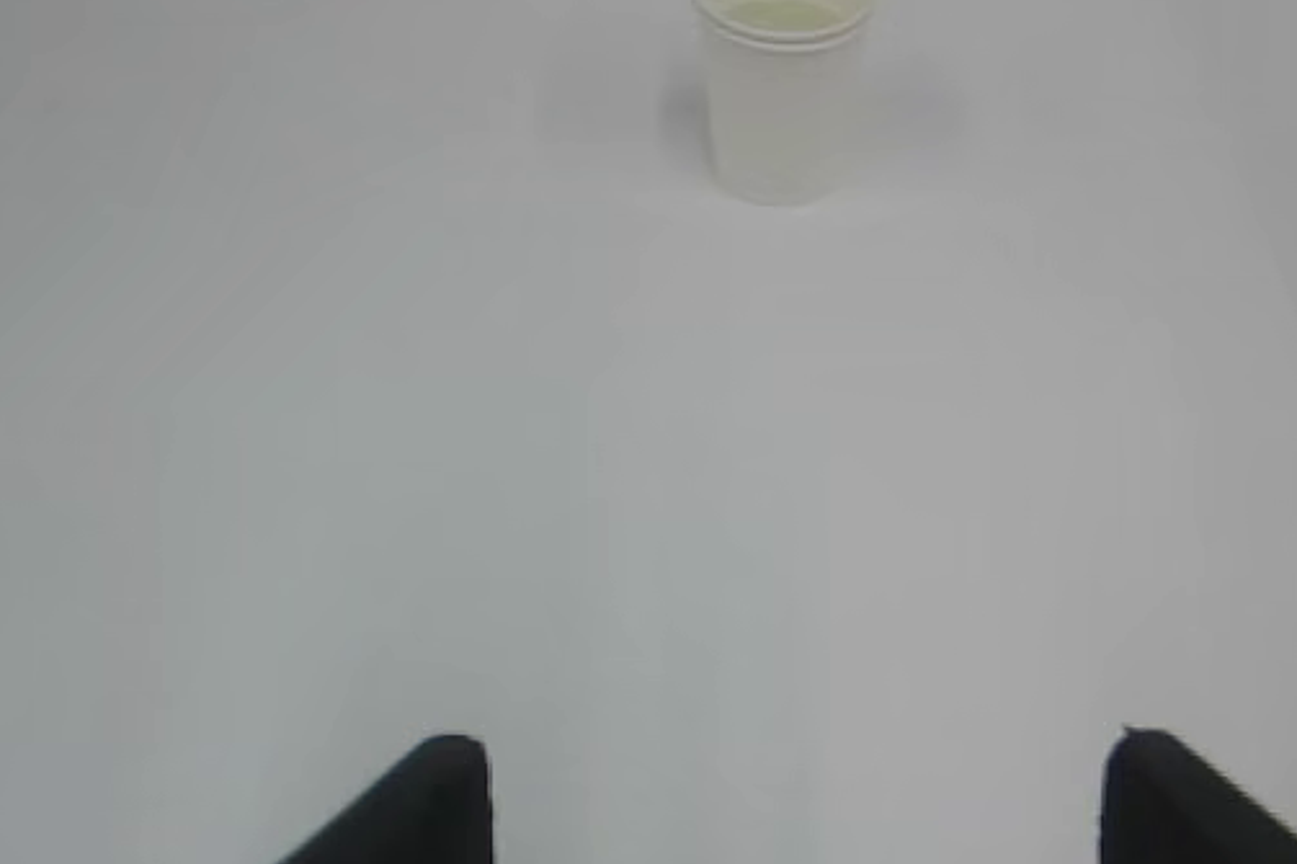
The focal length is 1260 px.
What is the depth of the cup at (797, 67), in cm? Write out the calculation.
Physical size ≈ 5.7 cm
Edge pixels: (705, 67), (859, 67)
Size in pixels = 859 − 705 = 154 px
Distance from the camera = focal length × physical size / size in pixels = 1260 × 5.7 / 154 = 46.6 cm
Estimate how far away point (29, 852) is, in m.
0.34
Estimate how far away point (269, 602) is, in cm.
39.8
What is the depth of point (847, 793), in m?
0.37
